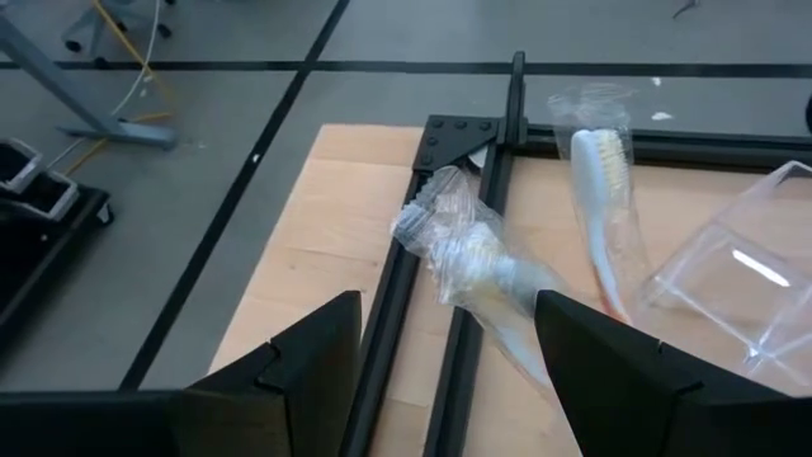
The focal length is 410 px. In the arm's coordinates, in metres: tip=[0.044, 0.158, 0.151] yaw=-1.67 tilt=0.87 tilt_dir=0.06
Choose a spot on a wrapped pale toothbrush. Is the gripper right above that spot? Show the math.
Wrapped pale toothbrush: pixel (600, 203)
Where the gripper would land: (475, 391)
Gap right in the picture ≈ 0.055 m
Gap up in the picture ≈ 0.046 m
Picture right, in the arm's axes = (cos(yaw), sin(yaw)) = (cos(-1.67), sin(-1.67)) = (-0.099, -0.995)
Picture up, in the arm's axes = (-sin(yaw), cos(yaw)) = (0.995, -0.099)
Move = gap right × picture right + gap up × picture up = 0.055 × (-0.099, -0.995) + 0.046 × (0.995, -0.099) = (0.040, -0.059) m
Goal = tip + move = (0.044, 0.158) + (0.040, -0.059) = (0.084, 0.099) m
Length of the move = √(0.040² + (-0.059)²) = 0.071 m
Lined up (within 0.02 m)? 0.071 ≥ 0.02, so no
